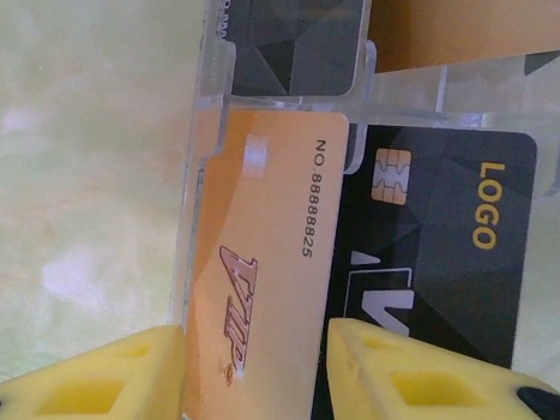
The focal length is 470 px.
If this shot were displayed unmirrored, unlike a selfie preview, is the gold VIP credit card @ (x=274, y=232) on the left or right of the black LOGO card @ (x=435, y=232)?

left

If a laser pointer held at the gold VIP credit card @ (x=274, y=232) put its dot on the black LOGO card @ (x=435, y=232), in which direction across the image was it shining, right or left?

right

